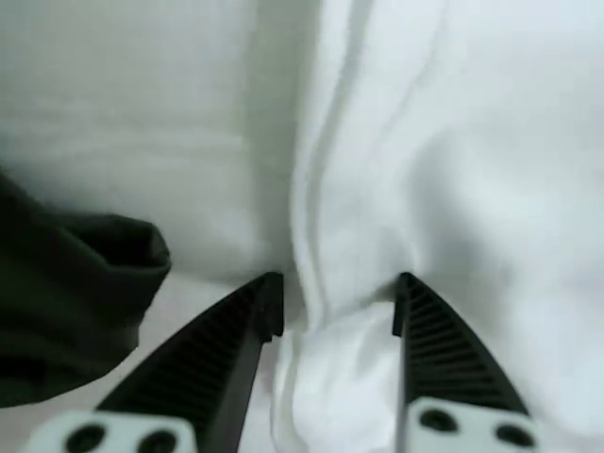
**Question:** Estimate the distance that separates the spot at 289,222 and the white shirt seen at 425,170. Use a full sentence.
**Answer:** The real-world distance between the spot at 289,222 and the white shirt seen at 425,170 is approximately 1.6 inches.

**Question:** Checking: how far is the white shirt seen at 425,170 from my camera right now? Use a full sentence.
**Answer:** The white shirt seen at 425,170 is at a depth of 4.5 inches.

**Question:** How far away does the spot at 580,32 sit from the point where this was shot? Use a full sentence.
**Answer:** The distance from the camera to the spot at 580,32 is 3.9 inches.

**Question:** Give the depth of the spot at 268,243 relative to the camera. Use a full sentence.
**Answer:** Looking through the camera, the spot at 268,243 is about 5.2 inches away.

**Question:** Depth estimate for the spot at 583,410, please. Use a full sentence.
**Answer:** Judging by eye, the spot at 583,410 is 6.4 inches from the camera.

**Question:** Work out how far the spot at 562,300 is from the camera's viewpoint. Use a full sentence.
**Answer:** The distance between the camera and the spot at 562,300 comes out to 5.4 inches.

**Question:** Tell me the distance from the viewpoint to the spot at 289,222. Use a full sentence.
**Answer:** In this image, the depth of the spot at 289,222 is roughly 4.9 inches.

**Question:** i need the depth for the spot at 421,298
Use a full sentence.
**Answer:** The spot at 421,298 is at a depth of 4.4 inches.

